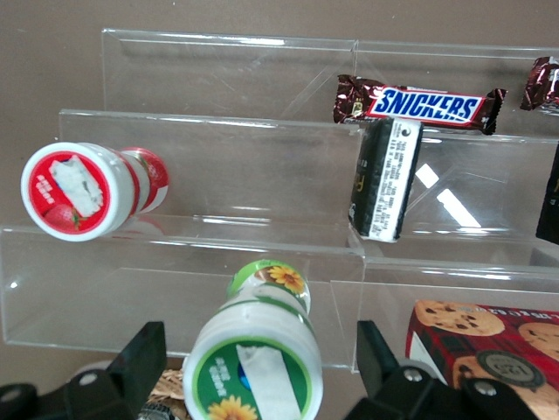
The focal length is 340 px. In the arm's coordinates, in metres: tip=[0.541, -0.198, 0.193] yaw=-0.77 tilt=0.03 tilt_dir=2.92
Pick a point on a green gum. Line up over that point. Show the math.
Green gum: at (258, 355)
Where the gripper would land: (262, 326)
Error right in the picture: about 0.001 m
Error up in the picture: about 0.004 m
Picture right, in the arm's axes = (cos(yaw), sin(yaw)) = (cos(-0.77), sin(-0.77)) = (0.718, -0.696)
Picture up, in the arm's axes = (-sin(yaw), cos(yaw)) = (0.696, 0.718)
Move = error right * picture right + error up * picture up = 0.001 * (0.718, -0.696) + 0.004 * (0.696, 0.718) = (0.004, 0.002) m
New position = tip + move = (0.541, -0.198) + (0.004, 0.002) = (0.545, -0.196) m
Distance to move = sqrt(0.004^2 + 0.002^2) = 0.004 m
Already lined up (within 0.02 m)? 0.004 < 0.02, so yes
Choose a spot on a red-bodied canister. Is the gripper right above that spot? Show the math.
Red-bodied canister: at (88, 188)
Where the gripper would land: (262, 326)
Error right in the picture: about -0.094 m
Error up in the picture: about 0.064 m
Picture right, in the arm's axes = (cos(yaw), sin(yaw)) = (cos(-0.77), sin(-0.77)) = (0.718, -0.696)
Picture up, in the arm's axes = (-sin(yaw), cos(yaw)) = (0.696, 0.718)
Move = error right * picture right + error up * picture up = -0.094 * (0.718, -0.696) + 0.064 * (0.696, 0.718) = (-0.023, 0.111) m
New position = tip + move = (0.541, -0.198) + (-0.023, 0.111) = (0.518, -0.087) m
Distance to move = sqrt((-0.023)^2 + 0.111^2) = 0.113 m
Lined up (within 0.02 m)? 0.113 >= 0.02, so no
